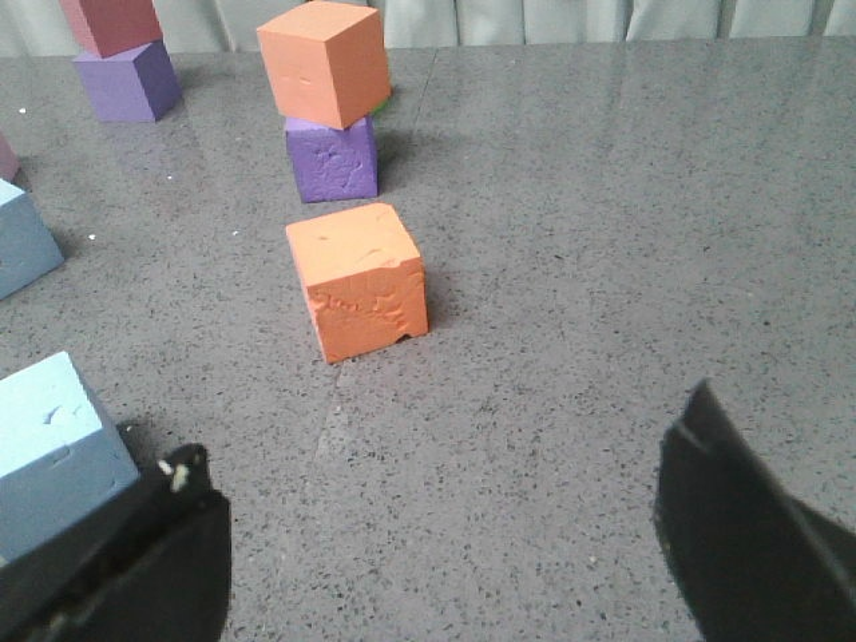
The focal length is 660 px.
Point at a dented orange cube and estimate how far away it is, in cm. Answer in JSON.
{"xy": [357, 260], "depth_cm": 34.9}
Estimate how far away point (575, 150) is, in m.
0.531
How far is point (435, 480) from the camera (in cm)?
31.6
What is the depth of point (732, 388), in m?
0.343
